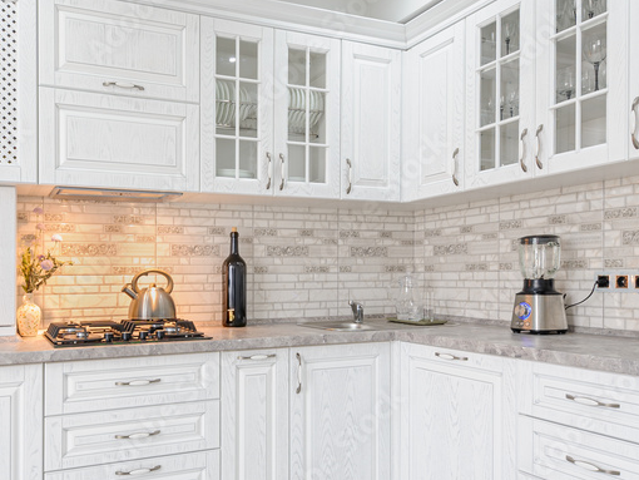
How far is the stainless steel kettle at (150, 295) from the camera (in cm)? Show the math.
Opposite edges: (122, 290), (172, 290)
Physical size: about 22.7 cm
Apparent size = 172 - 122 = 50 px
Focal length: about 630 px
Distance = focal length * physical size / apparent size = 630 * 22.7 / 50 = 286.0 cm
